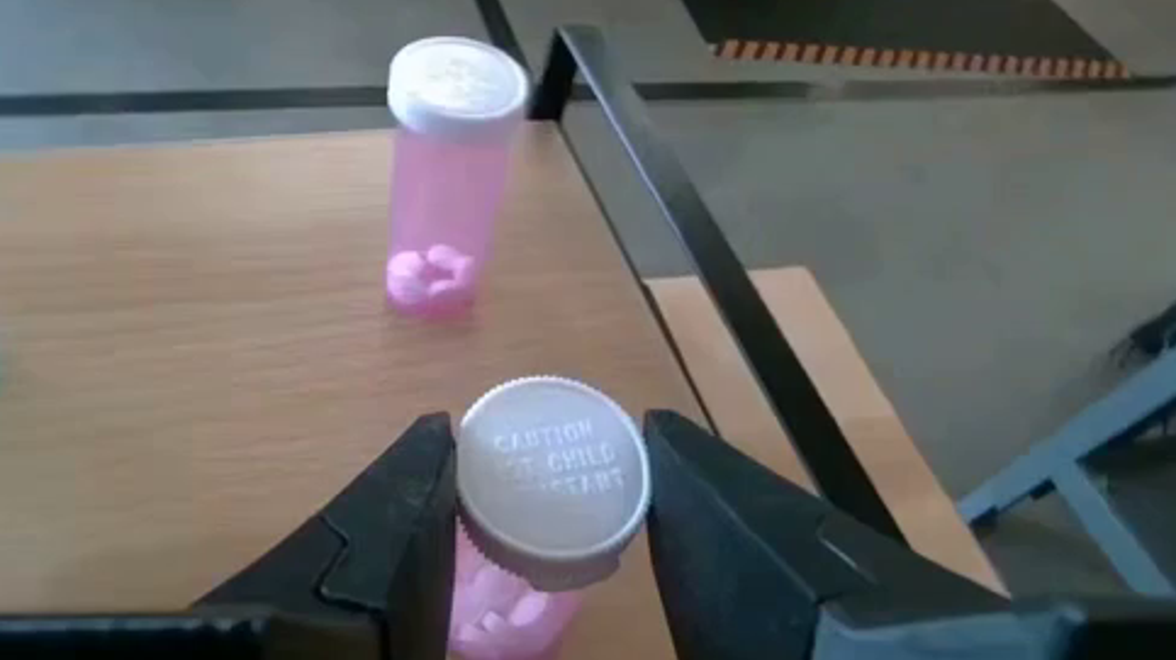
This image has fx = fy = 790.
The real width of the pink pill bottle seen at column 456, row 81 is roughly 2.4 cm.
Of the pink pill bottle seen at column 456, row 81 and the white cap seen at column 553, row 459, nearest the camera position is the white cap.
